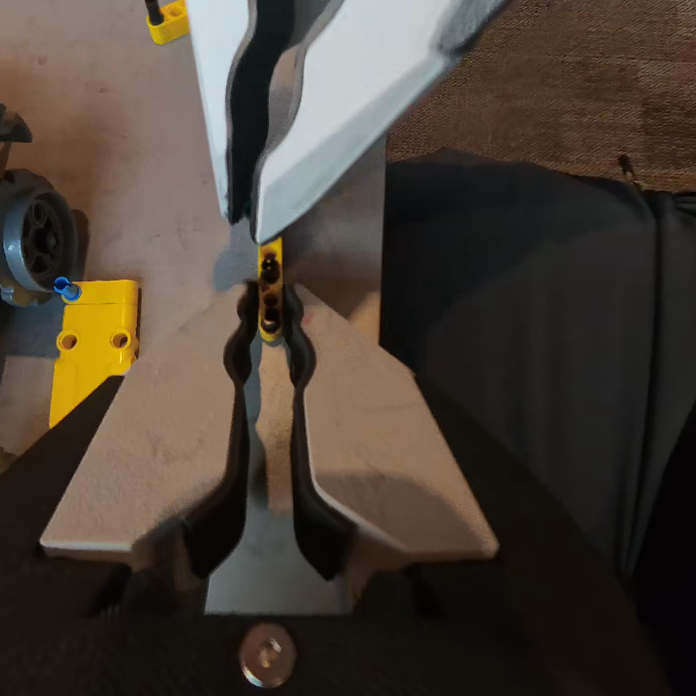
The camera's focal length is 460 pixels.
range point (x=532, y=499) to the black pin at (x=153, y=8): 192 mm.
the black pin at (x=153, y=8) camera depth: 153 mm.
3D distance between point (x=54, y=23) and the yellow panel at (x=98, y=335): 134 mm.
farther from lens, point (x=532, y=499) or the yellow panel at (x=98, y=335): The yellow panel at (x=98, y=335).
